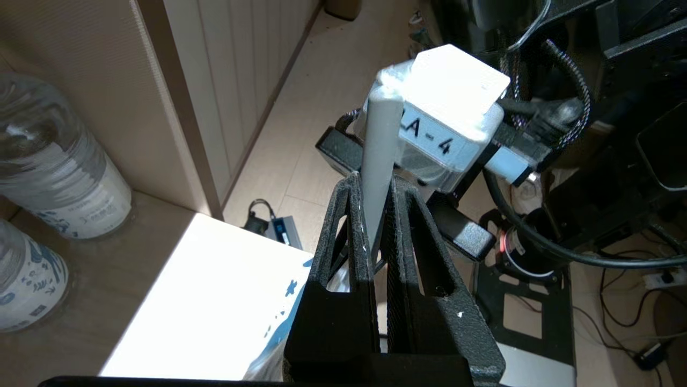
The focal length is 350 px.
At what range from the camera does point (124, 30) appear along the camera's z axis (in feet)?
0.600

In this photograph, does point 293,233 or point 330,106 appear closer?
point 293,233

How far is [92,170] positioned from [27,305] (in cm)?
10.7

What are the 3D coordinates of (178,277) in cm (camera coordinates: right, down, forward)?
(-15.5, 7.7, 32.6)

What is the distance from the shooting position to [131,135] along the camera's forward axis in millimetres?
268

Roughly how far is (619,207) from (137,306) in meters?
0.487

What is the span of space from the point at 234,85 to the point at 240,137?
234mm

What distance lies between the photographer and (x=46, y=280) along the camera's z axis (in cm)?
26.1

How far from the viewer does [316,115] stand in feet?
4.730

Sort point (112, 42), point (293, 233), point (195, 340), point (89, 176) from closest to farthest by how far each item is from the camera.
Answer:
point (112, 42) → point (89, 176) → point (195, 340) → point (293, 233)

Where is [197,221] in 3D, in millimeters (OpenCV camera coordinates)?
(-150, 26, 356)

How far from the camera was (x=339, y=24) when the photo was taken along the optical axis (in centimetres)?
174.4

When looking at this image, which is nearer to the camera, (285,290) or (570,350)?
(285,290)

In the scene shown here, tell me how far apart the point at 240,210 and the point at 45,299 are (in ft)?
3.080

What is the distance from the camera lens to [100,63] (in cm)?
20.9

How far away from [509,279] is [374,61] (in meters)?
1.370

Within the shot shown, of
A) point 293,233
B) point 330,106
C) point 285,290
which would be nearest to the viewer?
point 285,290

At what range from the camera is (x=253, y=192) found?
4.043 ft

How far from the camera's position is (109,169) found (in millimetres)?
288

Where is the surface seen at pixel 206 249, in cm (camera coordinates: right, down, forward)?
(-13.6, 5.2, 34.5)

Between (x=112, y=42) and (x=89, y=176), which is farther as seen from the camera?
(x=89, y=176)

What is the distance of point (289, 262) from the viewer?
0.352m

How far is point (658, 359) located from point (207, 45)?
165.0cm
